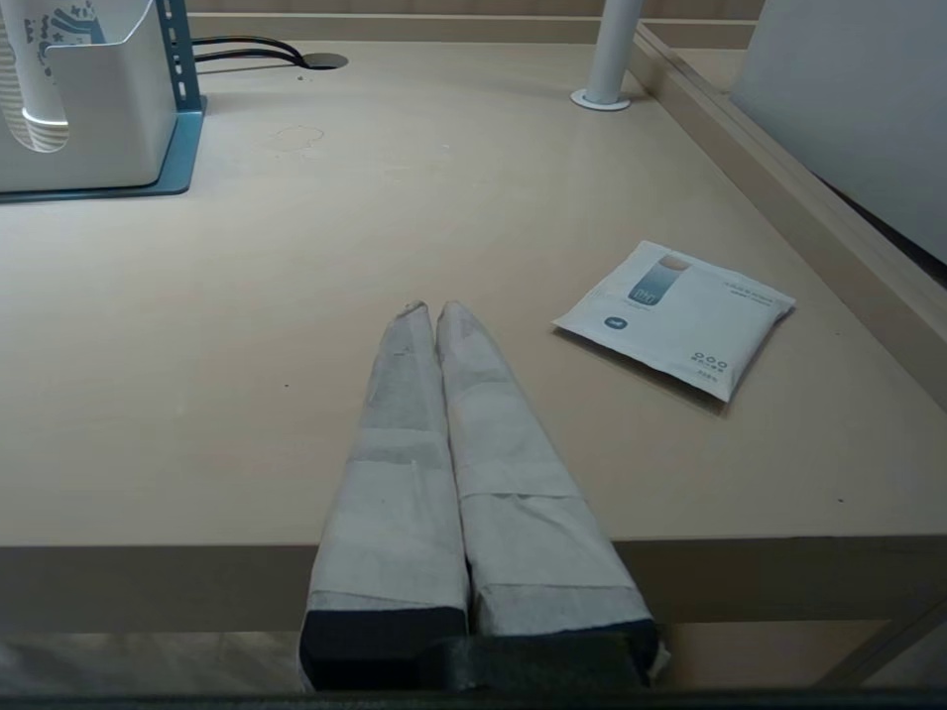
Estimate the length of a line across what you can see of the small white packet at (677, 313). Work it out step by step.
Physical size ≈ 9.5 cm
Edge pixels: (602, 279), (756, 348)
Apparent size = √((756 - 602)² + (348 - 279)²) = 169 px
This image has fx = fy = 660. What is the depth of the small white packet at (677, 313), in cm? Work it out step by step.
Distance = focal length × physical size / apparent size = 660 × 9.5 / 169 = 37.1 cm
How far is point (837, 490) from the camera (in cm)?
29.8
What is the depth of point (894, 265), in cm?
38.9
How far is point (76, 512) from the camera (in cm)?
28.3
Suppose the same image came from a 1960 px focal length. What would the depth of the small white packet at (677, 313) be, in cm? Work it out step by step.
Distance = focal length × physical size / apparent size = 1960 × 9.5 / 169 = 110.2 cm
